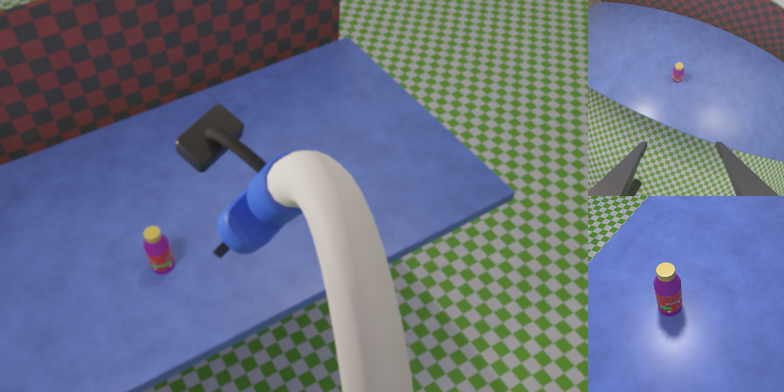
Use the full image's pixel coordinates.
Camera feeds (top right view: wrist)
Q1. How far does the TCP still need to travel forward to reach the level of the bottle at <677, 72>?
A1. Approx. 0.368 m.

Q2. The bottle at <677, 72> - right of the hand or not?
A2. No.

